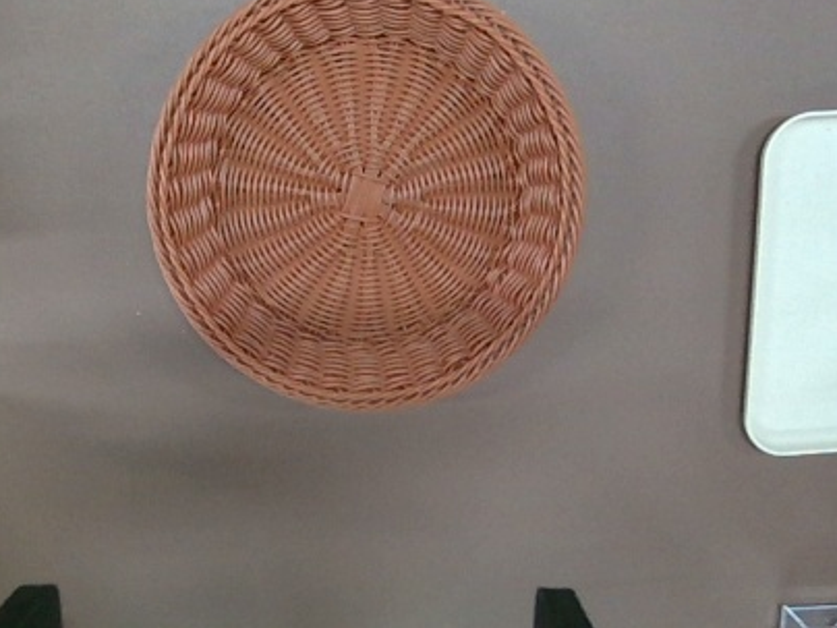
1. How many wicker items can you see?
Just one.
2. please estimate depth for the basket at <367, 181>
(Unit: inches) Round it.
23
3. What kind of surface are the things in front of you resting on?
A plain grey-brown surface.
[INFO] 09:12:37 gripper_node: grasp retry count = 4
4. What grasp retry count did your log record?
The log recorded a grasp retry count of 4.
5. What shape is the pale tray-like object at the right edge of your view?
It looks like a rectangle with rounded corners, though part of it is out of view.
